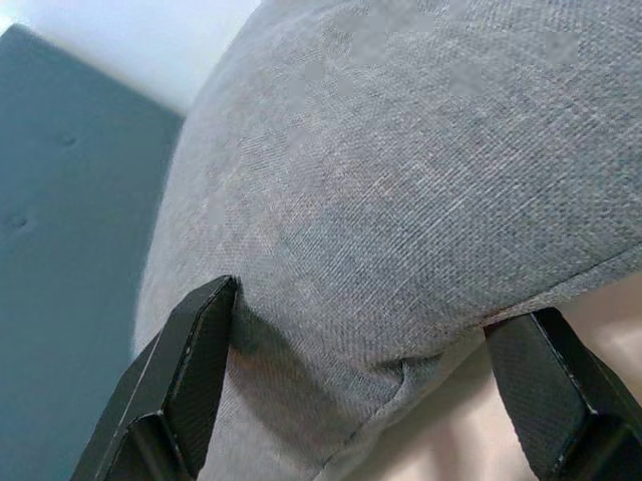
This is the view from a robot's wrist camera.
Give the 3D distance separating the spot at (568, 401) and the spot at (577, 383).
0.004 m
Give the 3D distance separating the spot at (294, 29) and the spot at (584, 248).
0.116 m
Give the 3D distance separating the spot at (536, 135) and the spot at (436, 337).
0.042 m
How far away from the viewer does the spot at (568, 401) sit?
0.071 m
Which is nearest the camera out of the spot at (536, 135) and the spot at (294, 29)?
the spot at (536, 135)
